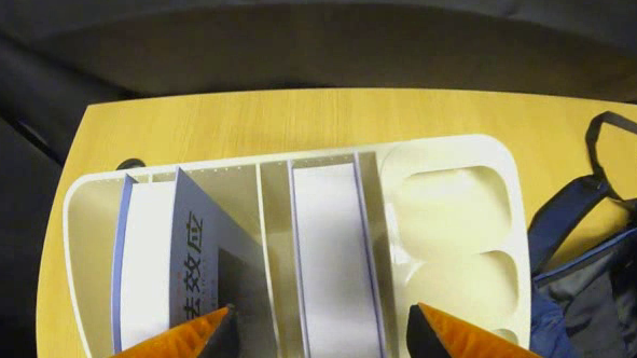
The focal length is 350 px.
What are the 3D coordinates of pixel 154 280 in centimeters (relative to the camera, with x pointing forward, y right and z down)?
(13.5, -7.3, 5.2)

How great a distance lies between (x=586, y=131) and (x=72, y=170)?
0.822 metres

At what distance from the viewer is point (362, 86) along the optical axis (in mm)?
476

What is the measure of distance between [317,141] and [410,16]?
209mm

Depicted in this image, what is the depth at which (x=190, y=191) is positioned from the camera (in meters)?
0.172

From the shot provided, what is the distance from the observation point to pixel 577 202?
352 mm

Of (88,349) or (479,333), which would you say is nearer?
(479,333)

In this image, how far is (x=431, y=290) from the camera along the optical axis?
20.0 centimetres

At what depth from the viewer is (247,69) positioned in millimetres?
438

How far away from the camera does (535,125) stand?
0.441 meters

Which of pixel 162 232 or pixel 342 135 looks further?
pixel 342 135

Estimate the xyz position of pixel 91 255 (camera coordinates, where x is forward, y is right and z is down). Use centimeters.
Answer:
(23.4, -19.0, 7.3)

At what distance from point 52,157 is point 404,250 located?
2.675 feet

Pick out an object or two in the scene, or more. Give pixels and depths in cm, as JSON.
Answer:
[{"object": "white bookshelf", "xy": [453, 152], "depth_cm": 21.5}]

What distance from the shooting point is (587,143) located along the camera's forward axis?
0.423 m

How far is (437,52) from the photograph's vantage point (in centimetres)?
39.0

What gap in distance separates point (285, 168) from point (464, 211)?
0.124 metres

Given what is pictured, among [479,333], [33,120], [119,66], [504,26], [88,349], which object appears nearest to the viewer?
[479,333]
